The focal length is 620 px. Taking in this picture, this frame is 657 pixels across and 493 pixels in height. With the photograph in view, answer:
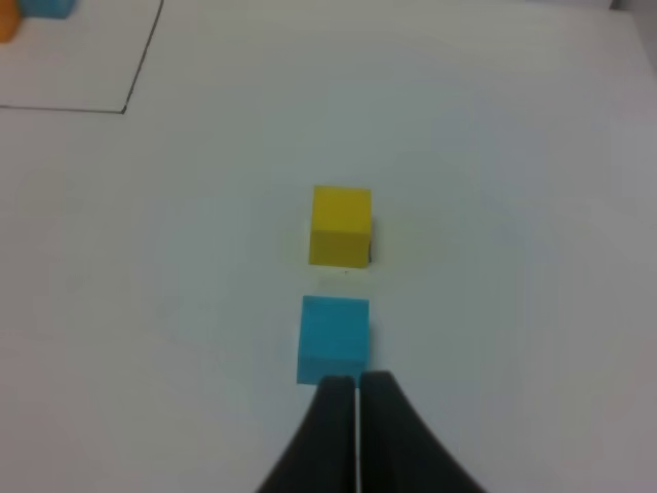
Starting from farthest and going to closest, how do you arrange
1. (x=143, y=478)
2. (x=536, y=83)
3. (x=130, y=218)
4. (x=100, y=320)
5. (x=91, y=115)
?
1. (x=536, y=83)
2. (x=91, y=115)
3. (x=130, y=218)
4. (x=100, y=320)
5. (x=143, y=478)

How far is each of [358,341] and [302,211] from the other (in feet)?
0.460

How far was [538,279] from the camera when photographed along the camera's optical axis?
0.441 m

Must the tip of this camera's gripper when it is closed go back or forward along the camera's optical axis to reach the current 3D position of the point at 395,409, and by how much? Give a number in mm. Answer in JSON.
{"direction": "back", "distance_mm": 21}

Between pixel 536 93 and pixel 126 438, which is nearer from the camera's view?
pixel 126 438

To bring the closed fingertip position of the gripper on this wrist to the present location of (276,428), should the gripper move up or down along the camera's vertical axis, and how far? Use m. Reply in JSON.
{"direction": "down", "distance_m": 0.075}

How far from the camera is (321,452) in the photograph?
0.088m

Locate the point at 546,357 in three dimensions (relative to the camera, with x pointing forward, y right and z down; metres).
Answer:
(0.403, 0.138, 0.071)

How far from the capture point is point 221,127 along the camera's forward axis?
51.3cm

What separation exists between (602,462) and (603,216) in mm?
197

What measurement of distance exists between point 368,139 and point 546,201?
0.150 meters

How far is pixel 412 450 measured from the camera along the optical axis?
3.44 inches

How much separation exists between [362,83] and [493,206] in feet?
0.558

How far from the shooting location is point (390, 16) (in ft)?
2.057

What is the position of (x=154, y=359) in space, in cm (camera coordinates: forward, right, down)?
(38.2, -10.7, 6.9)

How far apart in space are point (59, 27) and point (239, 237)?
11.72 inches

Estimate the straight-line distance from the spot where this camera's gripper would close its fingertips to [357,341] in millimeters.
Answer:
237

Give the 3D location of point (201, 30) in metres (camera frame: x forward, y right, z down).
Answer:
(0.591, -0.121, -0.203)

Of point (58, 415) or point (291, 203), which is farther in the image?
point (291, 203)

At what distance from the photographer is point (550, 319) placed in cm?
42.1

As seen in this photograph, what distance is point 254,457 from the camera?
13.80 inches

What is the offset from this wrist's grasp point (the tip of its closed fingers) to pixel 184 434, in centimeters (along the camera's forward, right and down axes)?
(23.6, -8.5, 7.6)

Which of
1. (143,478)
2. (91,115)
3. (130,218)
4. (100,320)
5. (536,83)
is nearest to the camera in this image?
(143,478)

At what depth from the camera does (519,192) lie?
0.491 metres

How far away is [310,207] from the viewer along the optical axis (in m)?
0.466

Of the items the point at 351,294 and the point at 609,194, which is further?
the point at 609,194

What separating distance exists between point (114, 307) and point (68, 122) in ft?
0.604
